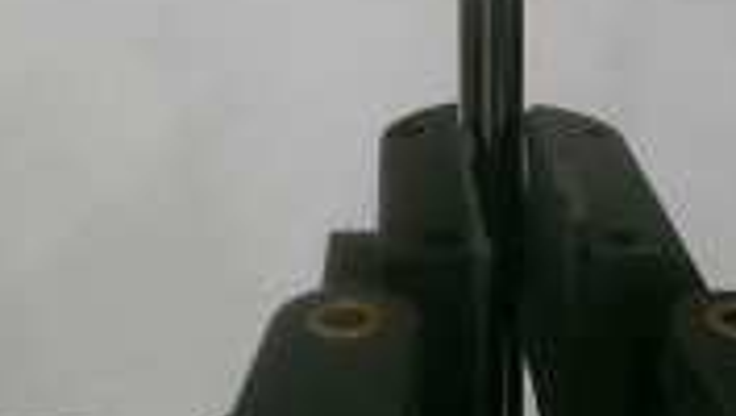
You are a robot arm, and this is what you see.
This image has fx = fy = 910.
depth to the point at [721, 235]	21.6 centimetres
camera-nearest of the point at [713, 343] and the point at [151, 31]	The point at [713, 343]
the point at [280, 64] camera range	23.2 centimetres
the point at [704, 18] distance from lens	24.7 centimetres
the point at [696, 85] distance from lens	23.6 centimetres
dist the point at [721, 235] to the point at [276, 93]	11.5 centimetres
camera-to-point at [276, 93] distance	22.8 centimetres
